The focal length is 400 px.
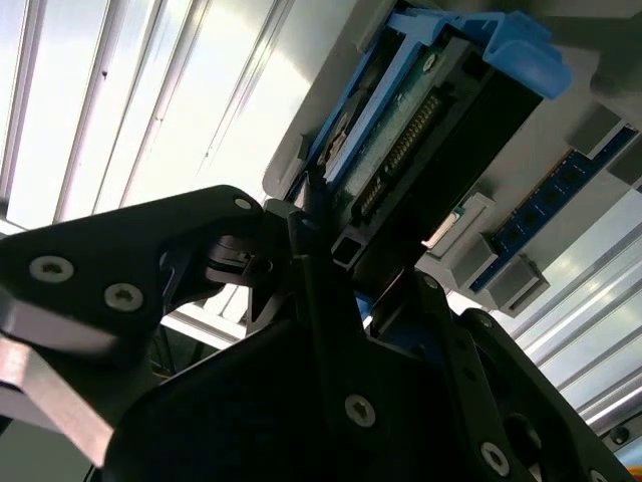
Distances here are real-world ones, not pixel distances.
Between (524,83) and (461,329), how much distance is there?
0.06m

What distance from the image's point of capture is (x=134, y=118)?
0.835 feet

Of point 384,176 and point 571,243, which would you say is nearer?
point 384,176

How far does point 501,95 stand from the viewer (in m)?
0.09

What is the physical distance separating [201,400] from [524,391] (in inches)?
3.09

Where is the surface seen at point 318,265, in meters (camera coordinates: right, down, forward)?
(0.000, 0.006, 0.095)

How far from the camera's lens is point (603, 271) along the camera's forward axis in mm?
297

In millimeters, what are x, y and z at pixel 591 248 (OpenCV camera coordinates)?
(199, 7, 287)

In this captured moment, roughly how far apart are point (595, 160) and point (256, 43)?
20.6cm

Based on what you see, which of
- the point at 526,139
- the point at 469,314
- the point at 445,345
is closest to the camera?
the point at 445,345

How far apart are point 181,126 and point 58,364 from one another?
0.22 meters

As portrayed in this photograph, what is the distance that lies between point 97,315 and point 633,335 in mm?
405

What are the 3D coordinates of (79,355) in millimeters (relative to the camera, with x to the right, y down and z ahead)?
(-38, 19, 63)

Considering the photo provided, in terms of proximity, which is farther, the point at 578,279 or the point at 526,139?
the point at 578,279

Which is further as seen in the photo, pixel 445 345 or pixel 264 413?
pixel 445 345

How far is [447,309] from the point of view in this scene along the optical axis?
0.366 ft

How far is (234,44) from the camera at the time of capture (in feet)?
0.75

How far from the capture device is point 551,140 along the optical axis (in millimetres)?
241

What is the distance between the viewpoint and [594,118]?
0.23 meters

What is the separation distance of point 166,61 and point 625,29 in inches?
8.73

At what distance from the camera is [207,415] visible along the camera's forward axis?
60 millimetres

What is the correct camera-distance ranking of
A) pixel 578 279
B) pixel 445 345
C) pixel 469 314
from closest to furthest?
pixel 445 345
pixel 469 314
pixel 578 279

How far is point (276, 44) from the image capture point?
0.23 m
